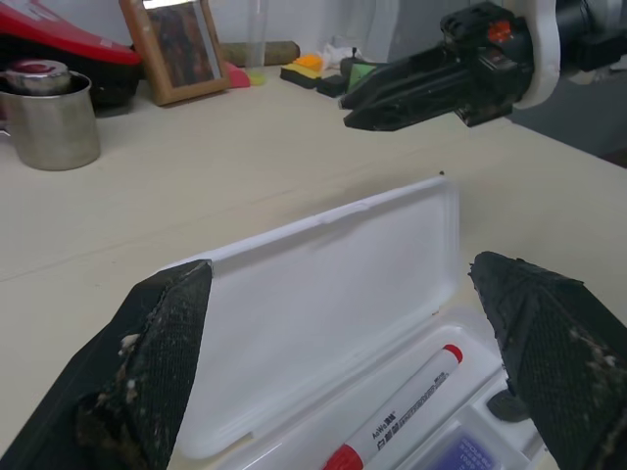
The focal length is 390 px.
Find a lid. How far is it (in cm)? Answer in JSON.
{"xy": [318, 298], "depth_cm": 19.6}
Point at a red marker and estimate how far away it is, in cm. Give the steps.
Pixel: (370, 438)
Edge pixels: (385, 403), (405, 423)
Span in the image = sqrt((405 - 385)^2 + (423 - 403)^2) = 28 px
Real span: about 1.4 cm
Depth = focal length * real span / span in the image = 390 * 1.4 / 28 = 19.5 cm
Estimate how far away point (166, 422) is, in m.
0.07
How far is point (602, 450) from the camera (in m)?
0.06
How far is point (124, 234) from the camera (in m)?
0.31
